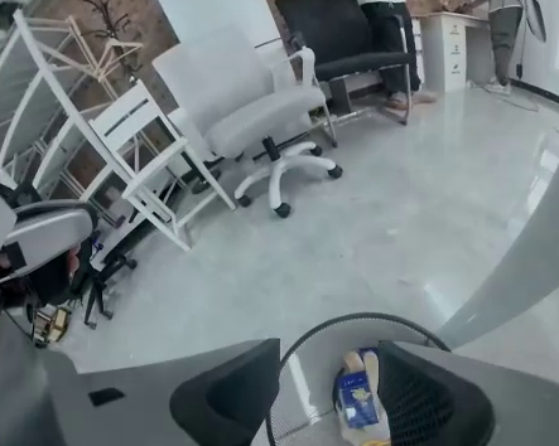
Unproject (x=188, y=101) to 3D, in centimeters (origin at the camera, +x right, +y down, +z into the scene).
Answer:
(-43.5, -56.0, 82.8)

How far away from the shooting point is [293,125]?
1.292 metres

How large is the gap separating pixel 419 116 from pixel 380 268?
47.55 inches

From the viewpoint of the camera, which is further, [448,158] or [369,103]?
[369,103]

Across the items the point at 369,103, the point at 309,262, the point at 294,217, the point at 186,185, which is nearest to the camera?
the point at 309,262

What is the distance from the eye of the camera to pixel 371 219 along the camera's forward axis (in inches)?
24.28

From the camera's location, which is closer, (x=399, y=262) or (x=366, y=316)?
(x=366, y=316)

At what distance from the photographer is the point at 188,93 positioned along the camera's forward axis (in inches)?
32.26

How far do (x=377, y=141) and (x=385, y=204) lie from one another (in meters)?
0.547

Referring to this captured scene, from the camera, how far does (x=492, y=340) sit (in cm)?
21.0

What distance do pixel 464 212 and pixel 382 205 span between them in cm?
29.3

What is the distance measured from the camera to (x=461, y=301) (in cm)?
30.9

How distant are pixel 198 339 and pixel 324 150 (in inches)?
45.39

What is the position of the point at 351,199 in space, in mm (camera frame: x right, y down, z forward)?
(283, -99, 732)

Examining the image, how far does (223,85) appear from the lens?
0.866 metres

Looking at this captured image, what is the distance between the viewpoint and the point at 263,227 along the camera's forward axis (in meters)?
0.867

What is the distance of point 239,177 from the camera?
4.761 ft
